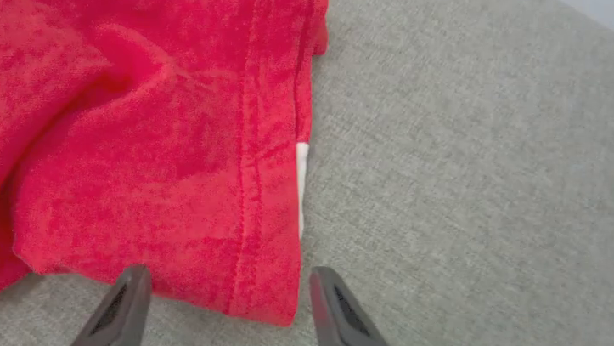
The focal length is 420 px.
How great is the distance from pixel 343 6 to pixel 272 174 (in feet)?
0.341

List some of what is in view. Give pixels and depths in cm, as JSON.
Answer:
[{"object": "stitched leg hem", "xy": [245, 201], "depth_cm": 13.1}]

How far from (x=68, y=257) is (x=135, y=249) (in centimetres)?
2.0

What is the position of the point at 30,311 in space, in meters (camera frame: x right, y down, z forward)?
(-0.082, 0.041, 0.109)

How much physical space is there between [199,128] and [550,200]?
0.141m

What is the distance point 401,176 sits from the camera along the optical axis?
0.168 m

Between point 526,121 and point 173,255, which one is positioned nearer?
point 173,255

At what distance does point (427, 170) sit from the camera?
173 mm

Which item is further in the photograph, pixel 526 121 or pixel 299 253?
pixel 526 121

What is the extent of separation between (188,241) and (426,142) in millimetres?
105

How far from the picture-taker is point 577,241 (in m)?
0.178

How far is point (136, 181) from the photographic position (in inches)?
4.93

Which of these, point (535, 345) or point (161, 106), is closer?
point (161, 106)

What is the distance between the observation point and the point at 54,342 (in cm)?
10.8

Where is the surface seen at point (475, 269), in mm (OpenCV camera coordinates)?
(59, 35, 159)

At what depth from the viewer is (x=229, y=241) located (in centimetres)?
12.3

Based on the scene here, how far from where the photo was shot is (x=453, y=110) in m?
0.191

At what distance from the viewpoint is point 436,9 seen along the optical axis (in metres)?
0.223
